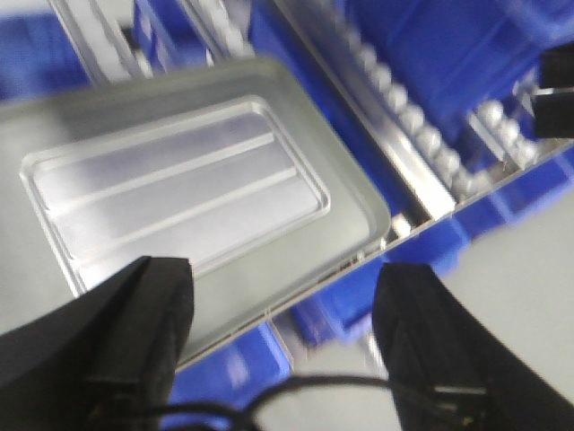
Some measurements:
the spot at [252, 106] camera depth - 18.9 inches.
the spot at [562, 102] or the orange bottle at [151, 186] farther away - Orange bottle not found.
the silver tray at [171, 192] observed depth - 15.6 inches.
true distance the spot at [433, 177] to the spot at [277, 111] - 7.6 inches.
